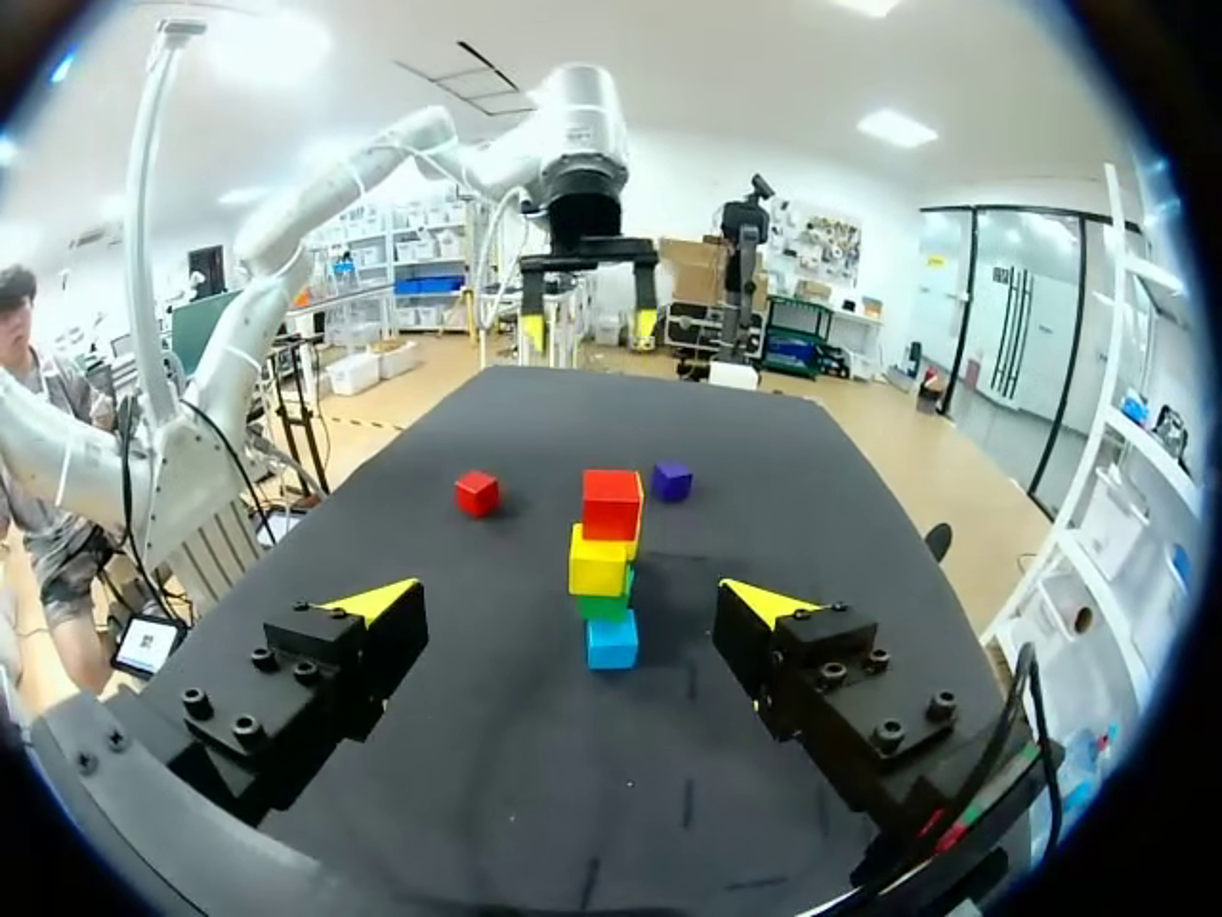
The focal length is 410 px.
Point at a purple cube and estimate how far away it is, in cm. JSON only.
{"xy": [673, 476], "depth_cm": 40.0}
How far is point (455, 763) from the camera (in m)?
0.166
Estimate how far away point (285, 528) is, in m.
0.860
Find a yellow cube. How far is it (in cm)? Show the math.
Pixel: (596, 562)
Opposite edges: (569, 558), (627, 566)
Apparent size = sqrt((627 - 569)^2 + (566 - 558)^2) = 59 px
True size ≈ 3.2 cm
Depth = focal length * true size / apparent size = 410 * 3.2 / 59 = 22.2 cm
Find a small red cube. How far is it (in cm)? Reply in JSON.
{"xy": [478, 491], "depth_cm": 36.3}
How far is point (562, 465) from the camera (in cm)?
47.0
